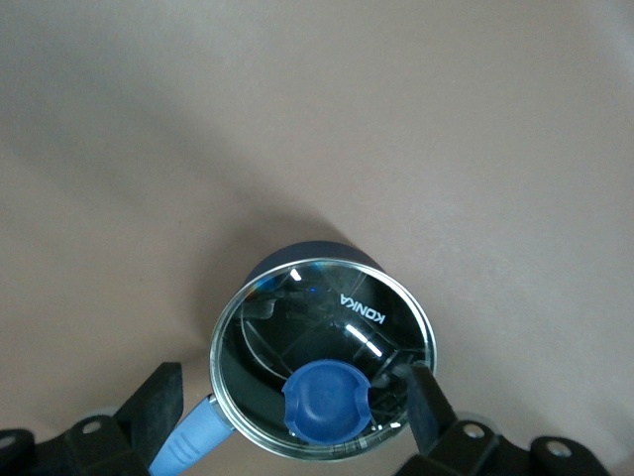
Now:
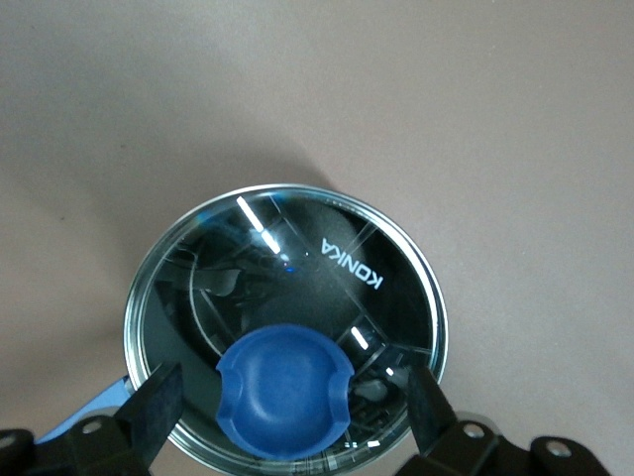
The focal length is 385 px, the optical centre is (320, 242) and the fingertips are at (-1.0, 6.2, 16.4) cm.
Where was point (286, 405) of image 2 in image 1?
[328, 409]
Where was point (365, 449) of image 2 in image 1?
[388, 429]
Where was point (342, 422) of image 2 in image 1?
[366, 417]
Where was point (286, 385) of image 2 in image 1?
[327, 397]
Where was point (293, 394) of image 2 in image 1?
[332, 402]
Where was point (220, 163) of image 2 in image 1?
[254, 226]
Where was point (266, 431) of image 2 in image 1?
[317, 427]
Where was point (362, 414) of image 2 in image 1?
[383, 404]
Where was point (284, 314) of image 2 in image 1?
[319, 346]
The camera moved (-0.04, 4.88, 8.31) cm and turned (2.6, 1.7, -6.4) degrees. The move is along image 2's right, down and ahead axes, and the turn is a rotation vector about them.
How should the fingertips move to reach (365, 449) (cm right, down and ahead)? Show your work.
Match in image 1: (388, 429)
Lens distortion: small, but the point shifts too little to triangulate reliably
Estimated depth: about 21.8 cm
Right of the camera = (x - centre x) * depth / focal length = (365 - 320) * 21.8 / 385 = 2.5 cm
Down from the camera = (y - centre y) * depth / focal length = (449 - 242) * 21.8 / 385 = 11.7 cm
Offset = (right, down, depth) - fingertips = (2.5, 11.7, 21.8) - (-1.0, 6.2, 16.4) = (3.5, 5.5, 5.4) cm
Between the fingers? no
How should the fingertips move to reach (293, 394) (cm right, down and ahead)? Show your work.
Match in image 1: (332, 402)
Lens distortion: small, but the point shifts too little to triangulate reliably
Estimated depth: about 16.0 cm
Right of the camera = (x - centre x) * depth / focal length = (293 - 320) * 16.0 / 385 = -1.1 cm
Down from the camera = (y - centre y) * depth / focal length = (394 - 242) * 16.0 / 385 = 6.3 cm
Offset = (right, down, depth) - fingertips = (-1.1, 6.3, 16.0) - (-1.0, 6.2, 16.4) = (-0.1, 0.1, -0.4) cm
Between the fingers? yes
